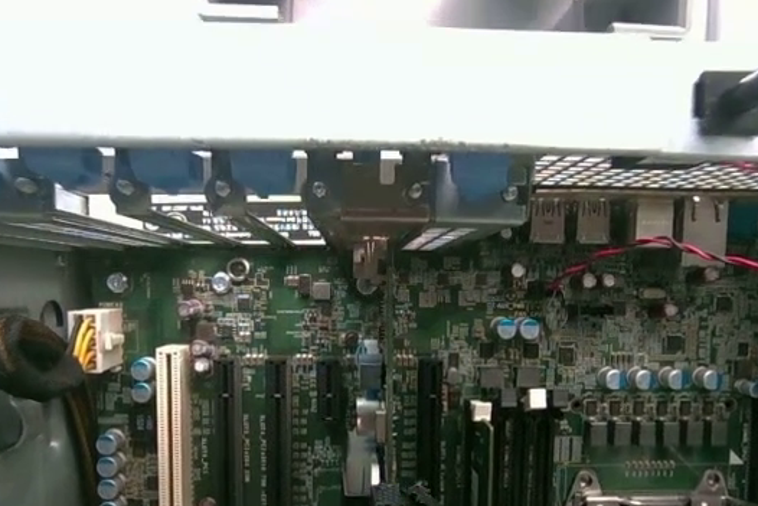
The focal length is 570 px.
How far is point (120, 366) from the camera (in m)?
0.228
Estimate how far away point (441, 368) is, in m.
0.230
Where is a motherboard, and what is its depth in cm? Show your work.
Location: (554, 384)
Edges: (98, 396), (751, 408)
Size in pixels = √((751 - 98)² + (408 - 396)²) = 653 px
Physical size ≈ 27.3 cm
Depth = focal length × physical size / size in pixels = 570 × 27.3 / 653 = 23.8 cm
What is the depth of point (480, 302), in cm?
23.3
